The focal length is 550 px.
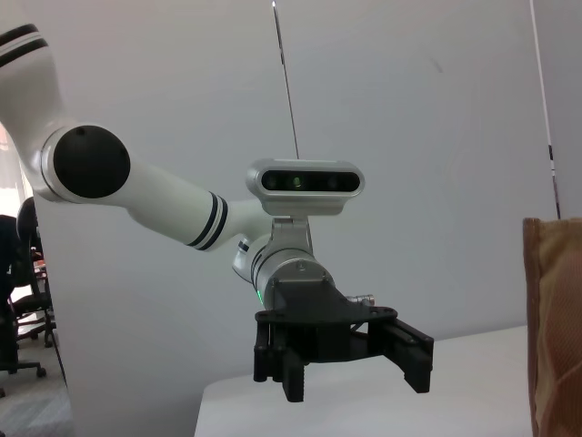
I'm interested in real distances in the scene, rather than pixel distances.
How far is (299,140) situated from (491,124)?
12.08 inches

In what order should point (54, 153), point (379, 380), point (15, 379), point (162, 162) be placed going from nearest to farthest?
1. point (54, 153)
2. point (379, 380)
3. point (162, 162)
4. point (15, 379)

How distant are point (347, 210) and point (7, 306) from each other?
332.4cm

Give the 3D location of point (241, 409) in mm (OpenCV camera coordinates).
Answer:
(-69, 235, 686)

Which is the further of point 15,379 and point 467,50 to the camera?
point 15,379

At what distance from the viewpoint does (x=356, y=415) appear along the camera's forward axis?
619mm

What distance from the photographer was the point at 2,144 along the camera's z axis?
4.746 m

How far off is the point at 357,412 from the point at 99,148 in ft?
1.318

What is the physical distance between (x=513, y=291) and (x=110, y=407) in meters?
0.646

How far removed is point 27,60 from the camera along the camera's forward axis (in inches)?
16.76

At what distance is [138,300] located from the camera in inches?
32.61

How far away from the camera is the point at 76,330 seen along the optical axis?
82.1 cm

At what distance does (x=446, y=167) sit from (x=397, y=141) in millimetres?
89

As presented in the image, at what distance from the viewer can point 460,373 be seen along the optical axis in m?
0.702

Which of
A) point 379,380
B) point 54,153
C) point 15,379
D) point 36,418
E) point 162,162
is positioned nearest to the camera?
point 54,153

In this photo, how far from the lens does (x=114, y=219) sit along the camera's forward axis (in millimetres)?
822

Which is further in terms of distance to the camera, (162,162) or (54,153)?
(162,162)

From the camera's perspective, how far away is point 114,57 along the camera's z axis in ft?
2.670

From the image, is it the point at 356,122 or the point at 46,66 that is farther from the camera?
the point at 356,122

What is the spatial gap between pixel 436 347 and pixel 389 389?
17.4cm

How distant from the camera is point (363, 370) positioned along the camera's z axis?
0.762m

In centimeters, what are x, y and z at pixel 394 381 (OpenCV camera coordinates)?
(12.4, 20.7, 70.5)

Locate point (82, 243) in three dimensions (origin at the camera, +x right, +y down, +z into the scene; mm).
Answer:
(-317, 35, 818)
